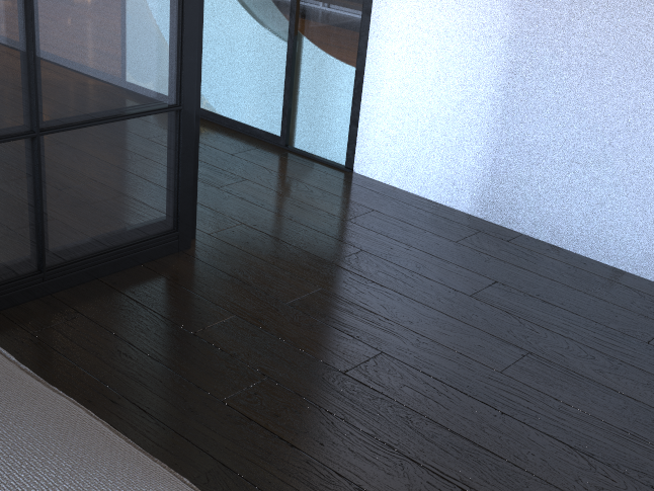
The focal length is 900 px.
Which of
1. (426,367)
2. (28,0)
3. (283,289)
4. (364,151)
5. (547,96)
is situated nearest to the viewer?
(28,0)

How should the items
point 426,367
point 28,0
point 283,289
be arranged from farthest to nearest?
point 283,289, point 426,367, point 28,0

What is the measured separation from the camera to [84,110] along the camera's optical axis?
225cm

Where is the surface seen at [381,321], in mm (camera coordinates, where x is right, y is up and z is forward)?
(144, -202, 2380)

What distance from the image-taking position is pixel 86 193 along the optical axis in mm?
2339

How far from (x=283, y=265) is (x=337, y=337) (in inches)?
17.0

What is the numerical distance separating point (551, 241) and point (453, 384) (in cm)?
103

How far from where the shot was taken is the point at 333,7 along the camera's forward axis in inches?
133

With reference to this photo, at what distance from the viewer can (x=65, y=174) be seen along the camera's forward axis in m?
2.27

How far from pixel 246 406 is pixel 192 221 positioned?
0.91m

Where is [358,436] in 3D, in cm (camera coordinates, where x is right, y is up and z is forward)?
(7, -41, 189)

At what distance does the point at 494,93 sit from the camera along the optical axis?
299cm

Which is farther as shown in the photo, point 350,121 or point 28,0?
point 350,121

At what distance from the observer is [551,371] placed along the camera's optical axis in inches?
87.7

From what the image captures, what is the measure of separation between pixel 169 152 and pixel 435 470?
3.94 feet

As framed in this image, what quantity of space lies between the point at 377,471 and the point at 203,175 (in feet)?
5.69

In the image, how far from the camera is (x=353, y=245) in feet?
9.27

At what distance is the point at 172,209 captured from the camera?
8.52ft

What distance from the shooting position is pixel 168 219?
102 inches

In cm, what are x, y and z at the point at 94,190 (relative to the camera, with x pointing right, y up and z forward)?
(-61, 14, 236)

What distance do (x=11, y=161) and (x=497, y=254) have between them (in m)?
1.50
